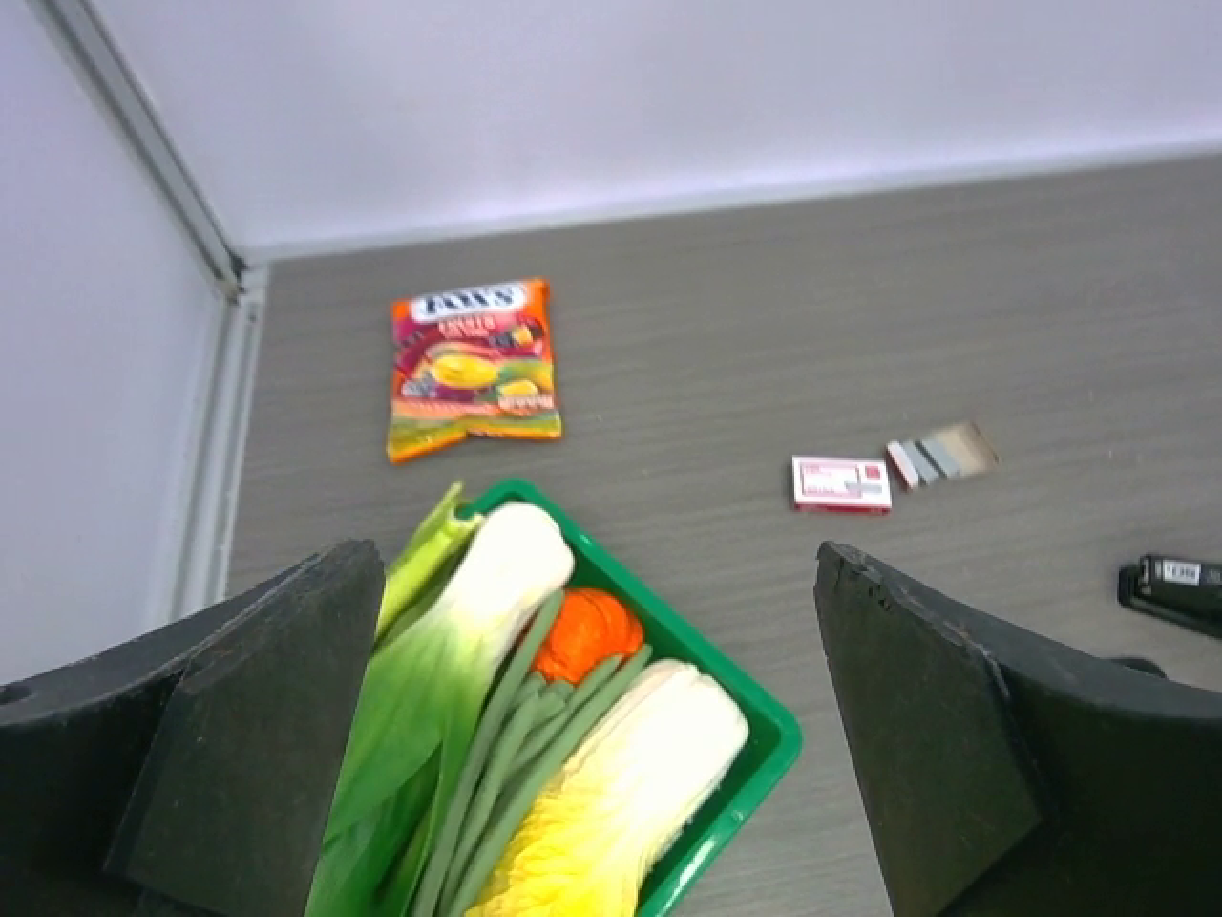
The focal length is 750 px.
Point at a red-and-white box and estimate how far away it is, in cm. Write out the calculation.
Location: (842, 486)
Opposite edges: (793, 482), (889, 487)
Apparent span = sqrt((889 - 793)^2 + (487 - 482)^2) = 96 px
Real span: about 6.9 cm
Distance from the camera = focal length * real span / apparent span = 750 * 6.9 / 96 = 53.9 cm
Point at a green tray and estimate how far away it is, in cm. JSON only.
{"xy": [774, 744], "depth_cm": 40.6}
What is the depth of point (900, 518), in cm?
54.2
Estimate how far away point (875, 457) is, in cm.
57.0
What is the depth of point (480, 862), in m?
0.338
